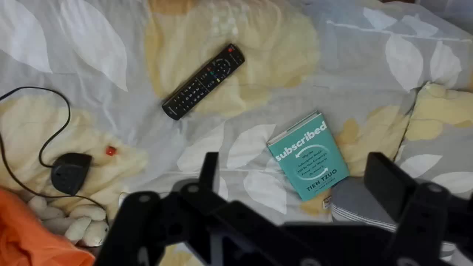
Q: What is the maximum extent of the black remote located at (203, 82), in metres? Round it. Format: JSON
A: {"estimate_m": 0.21}
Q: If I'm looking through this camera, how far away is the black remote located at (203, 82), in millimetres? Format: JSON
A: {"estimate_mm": 596}
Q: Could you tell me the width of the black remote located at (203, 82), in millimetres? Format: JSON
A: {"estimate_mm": 53}
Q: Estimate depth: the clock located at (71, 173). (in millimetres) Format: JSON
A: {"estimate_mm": 599}
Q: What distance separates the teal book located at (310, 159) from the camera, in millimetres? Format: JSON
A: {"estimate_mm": 759}
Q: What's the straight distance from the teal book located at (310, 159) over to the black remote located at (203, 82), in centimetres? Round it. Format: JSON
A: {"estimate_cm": 37}
